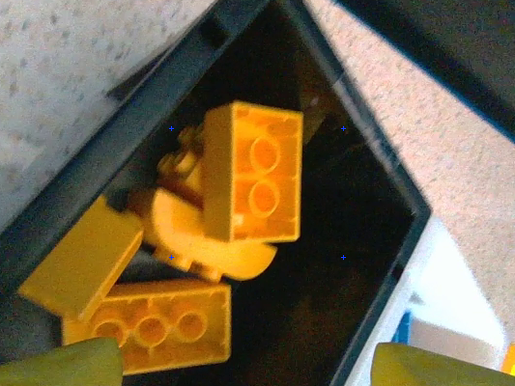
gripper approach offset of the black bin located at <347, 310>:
52 mm
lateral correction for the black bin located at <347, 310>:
right
